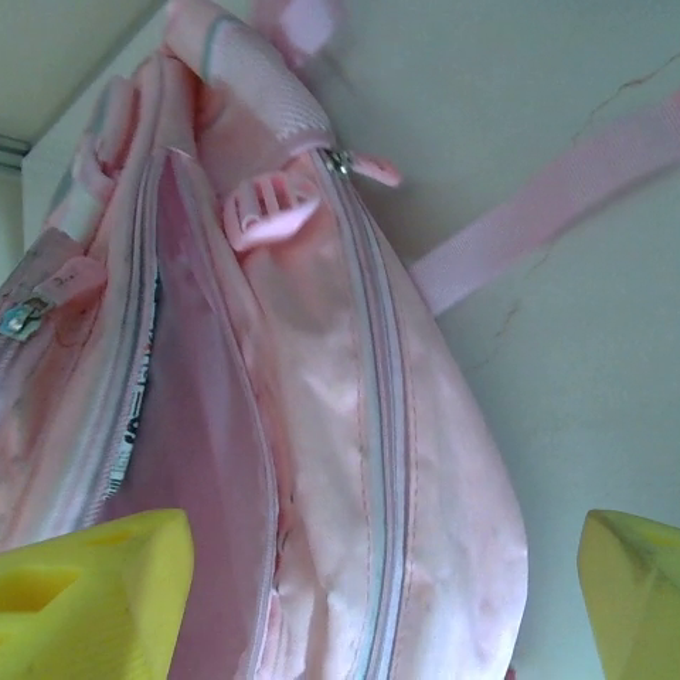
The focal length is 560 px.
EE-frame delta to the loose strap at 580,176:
right by 7.8cm, up by 3.1cm, forward by 15.9cm
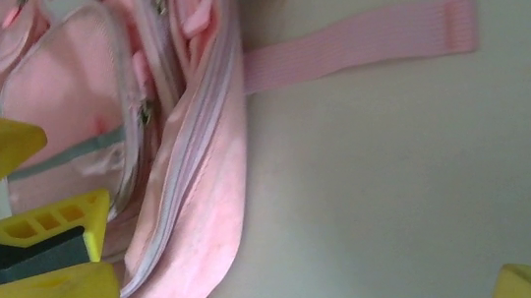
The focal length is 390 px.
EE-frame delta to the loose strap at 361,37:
right by 2.8cm, up by 3.2cm, forward by 13.4cm
